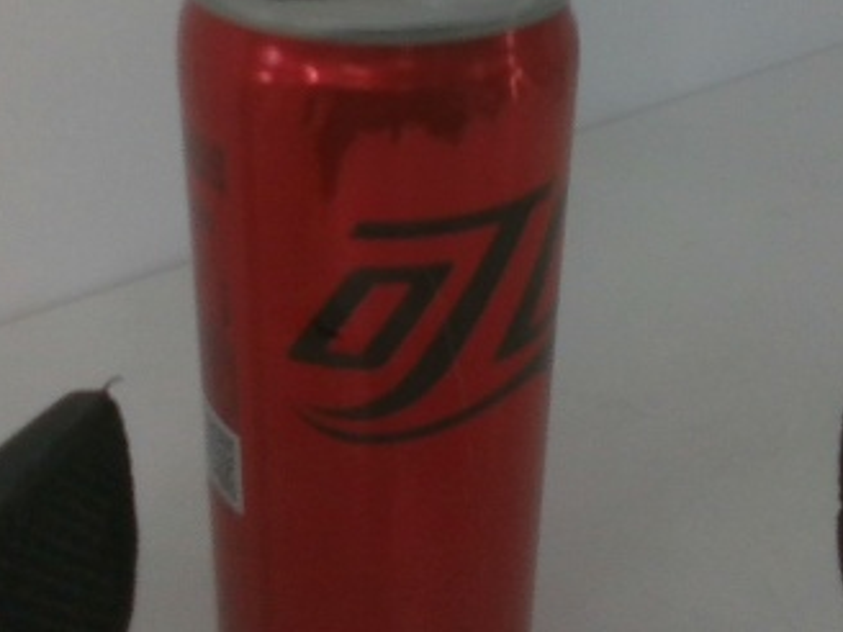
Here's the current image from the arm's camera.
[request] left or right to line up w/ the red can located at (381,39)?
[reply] left
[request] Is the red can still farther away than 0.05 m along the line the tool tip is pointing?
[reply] No
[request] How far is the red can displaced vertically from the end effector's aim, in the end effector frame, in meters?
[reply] up by 0.035
